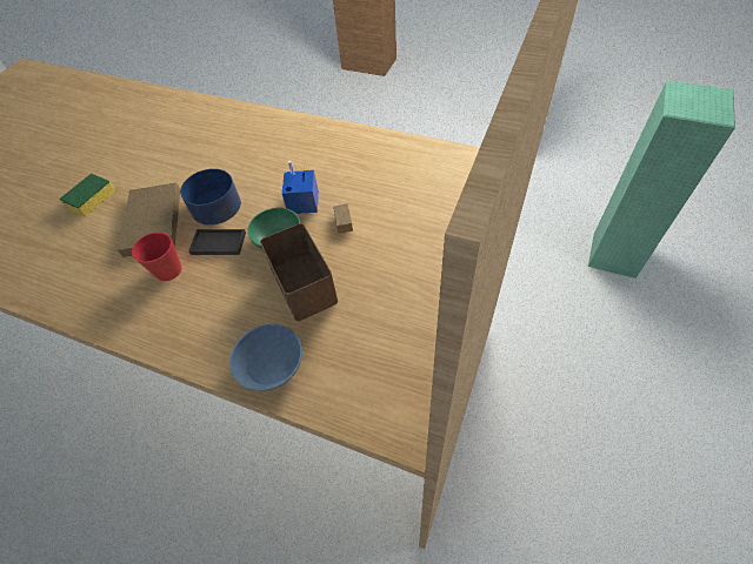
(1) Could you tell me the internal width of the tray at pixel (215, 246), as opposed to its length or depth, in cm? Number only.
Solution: 5.6
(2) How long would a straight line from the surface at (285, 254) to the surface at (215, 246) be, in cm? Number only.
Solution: 17.6
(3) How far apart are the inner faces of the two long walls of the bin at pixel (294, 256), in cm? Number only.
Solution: 9.0
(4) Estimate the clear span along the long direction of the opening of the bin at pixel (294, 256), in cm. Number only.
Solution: 14.9
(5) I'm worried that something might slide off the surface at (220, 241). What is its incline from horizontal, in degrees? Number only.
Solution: 0
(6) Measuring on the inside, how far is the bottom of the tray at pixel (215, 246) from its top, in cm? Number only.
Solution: 0.8
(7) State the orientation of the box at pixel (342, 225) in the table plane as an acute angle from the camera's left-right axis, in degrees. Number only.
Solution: 80
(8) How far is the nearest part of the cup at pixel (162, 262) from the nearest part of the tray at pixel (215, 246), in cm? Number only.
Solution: 2.7
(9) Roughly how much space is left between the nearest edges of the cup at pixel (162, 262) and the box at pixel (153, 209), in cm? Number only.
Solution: 2.9
